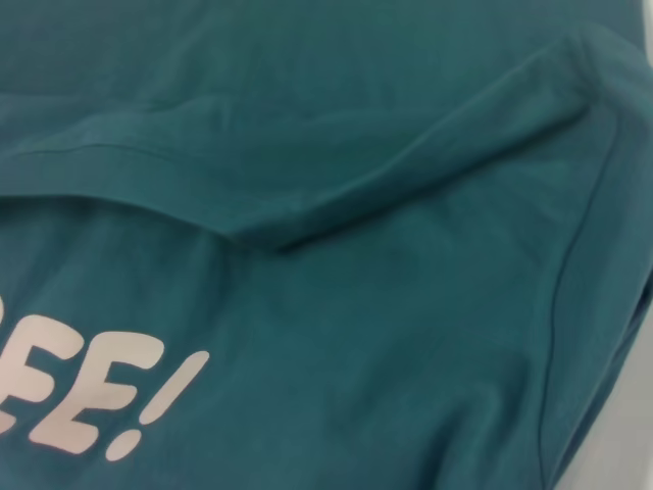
Of the two, the point at column 249, row 43 and the lettering at column 82, row 393, the farther is the point at column 249, row 43.
A straight line from the lettering at column 82, row 393 to the point at column 56, row 356 would be 2.2 cm long.
By my estimate, the point at column 90, row 316 is 26.8 cm from the camera.
The point at column 282, row 297 lies at roughly 25.9 cm from the camera.
The point at column 392, row 106 lies at roughly 29.7 cm from the camera.
The direct distance between the point at column 490, row 283 and the point at column 249, row 43 works out to 19.1 cm.
